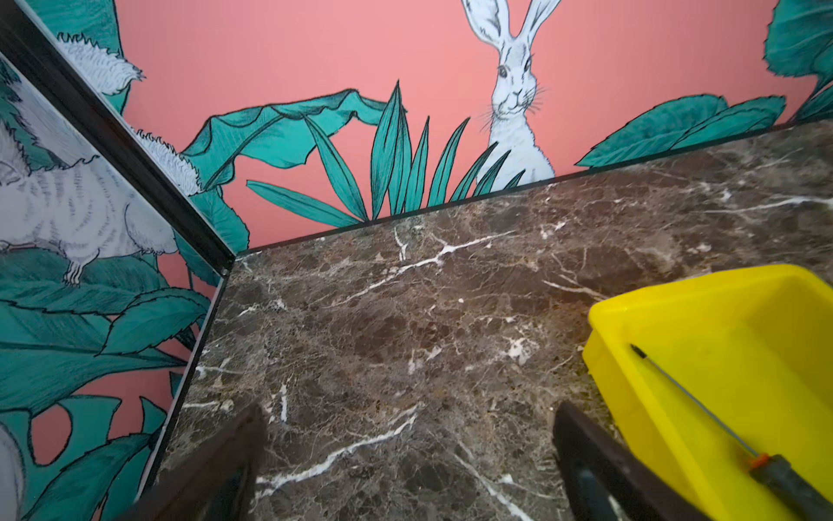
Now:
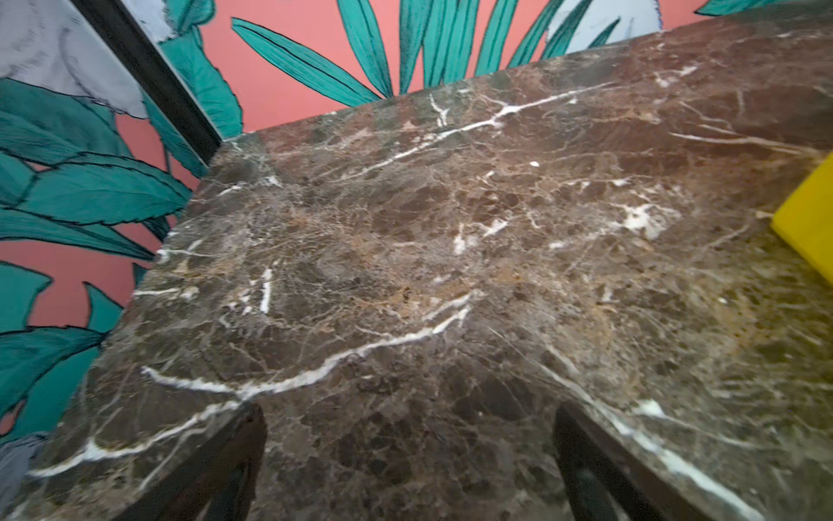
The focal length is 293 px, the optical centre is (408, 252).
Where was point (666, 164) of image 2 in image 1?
[537, 306]
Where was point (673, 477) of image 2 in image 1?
[512, 517]
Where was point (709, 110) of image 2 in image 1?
[566, 263]
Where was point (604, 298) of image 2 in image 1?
[491, 408]
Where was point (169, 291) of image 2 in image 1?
[211, 404]
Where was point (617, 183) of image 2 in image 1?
[508, 319]
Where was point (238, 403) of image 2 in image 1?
[273, 490]
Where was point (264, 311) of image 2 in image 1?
[284, 420]
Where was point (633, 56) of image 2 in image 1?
[530, 207]
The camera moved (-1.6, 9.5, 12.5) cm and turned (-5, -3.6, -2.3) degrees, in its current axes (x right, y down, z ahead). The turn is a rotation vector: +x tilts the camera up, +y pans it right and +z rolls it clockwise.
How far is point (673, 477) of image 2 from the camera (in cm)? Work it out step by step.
Same point in image 1: (512, 517)
Lens distortion: small, but non-square pixels can throw off triangulation
Depth by eye ≈ 11.6 cm
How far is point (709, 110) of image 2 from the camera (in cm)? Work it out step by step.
Same point in image 1: (566, 263)
Lens distortion: small, but non-square pixels can throw off triangulation
Depth by eye ≈ 23.3 cm
